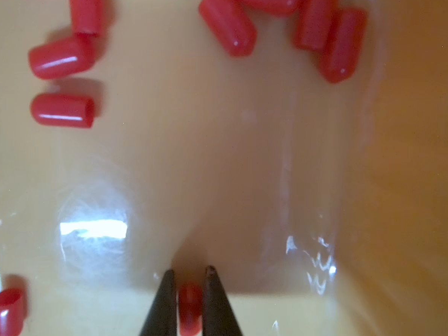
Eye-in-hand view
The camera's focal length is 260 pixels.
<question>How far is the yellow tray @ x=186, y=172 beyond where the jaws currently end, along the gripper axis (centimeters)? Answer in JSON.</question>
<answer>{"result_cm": 1.1}</answer>
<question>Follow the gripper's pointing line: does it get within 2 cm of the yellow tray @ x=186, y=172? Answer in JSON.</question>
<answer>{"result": false}</answer>
